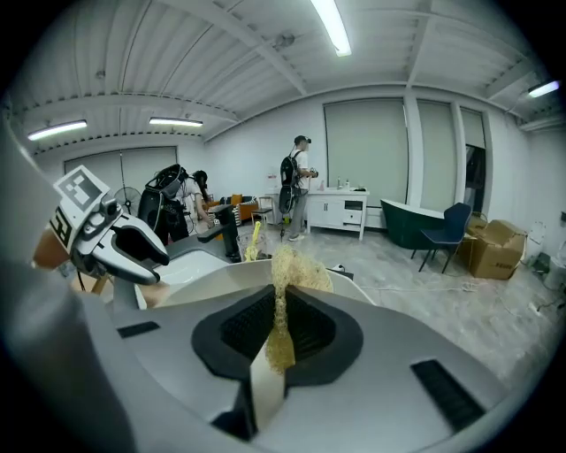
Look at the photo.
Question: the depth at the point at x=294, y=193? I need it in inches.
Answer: 81.6

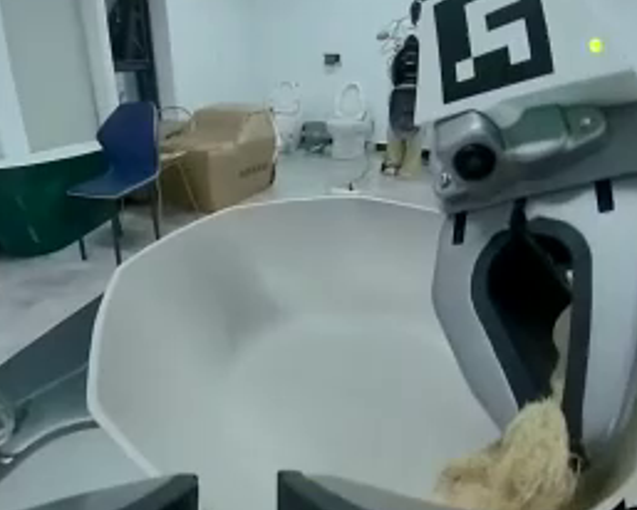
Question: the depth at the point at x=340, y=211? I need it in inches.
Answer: 13.5

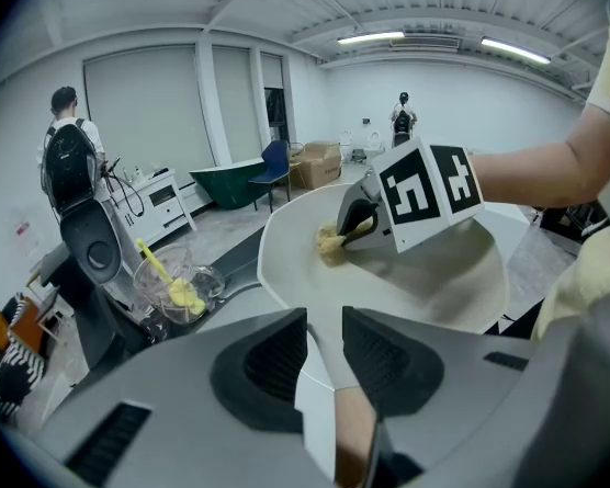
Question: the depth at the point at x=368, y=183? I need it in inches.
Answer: 5.9

